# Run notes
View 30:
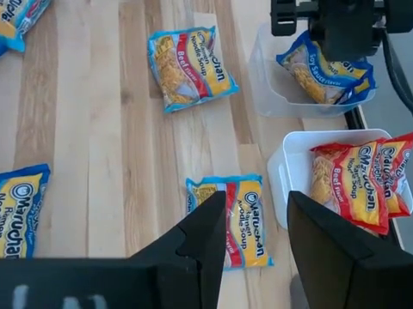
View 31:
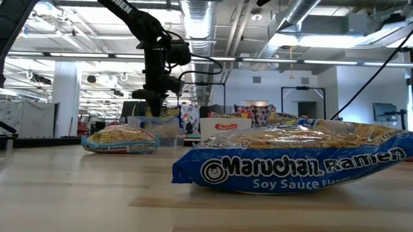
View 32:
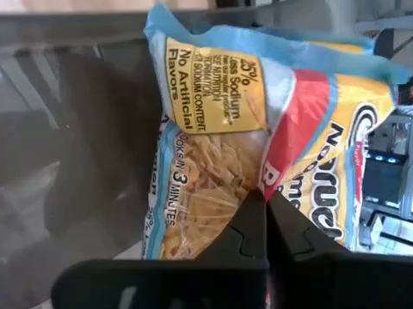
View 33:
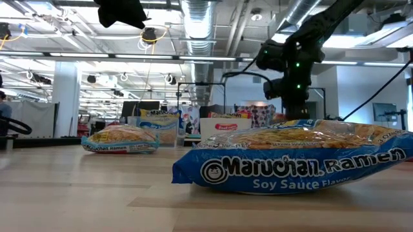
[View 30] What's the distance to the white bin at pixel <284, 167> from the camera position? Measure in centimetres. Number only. 37.9
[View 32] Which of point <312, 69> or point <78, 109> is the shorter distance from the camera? point <312, 69>
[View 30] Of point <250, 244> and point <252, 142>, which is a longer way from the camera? point <252, 142>
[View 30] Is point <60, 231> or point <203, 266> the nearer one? point <203, 266>
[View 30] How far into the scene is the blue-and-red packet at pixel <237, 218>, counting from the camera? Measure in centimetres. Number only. 37.4
